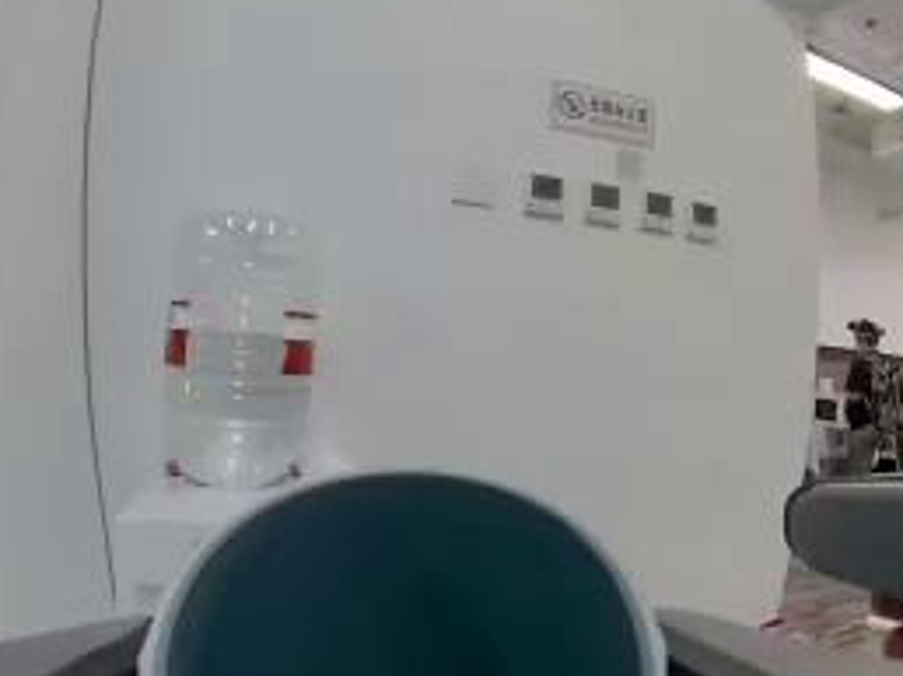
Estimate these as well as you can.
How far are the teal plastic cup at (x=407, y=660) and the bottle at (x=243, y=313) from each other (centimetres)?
72.8 cm.
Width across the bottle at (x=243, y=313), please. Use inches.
9.0 in.
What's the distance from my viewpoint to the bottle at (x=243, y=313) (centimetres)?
77.6 cm.
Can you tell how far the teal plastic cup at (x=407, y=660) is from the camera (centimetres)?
9.8 cm.
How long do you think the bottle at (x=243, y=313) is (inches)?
16.7 in.
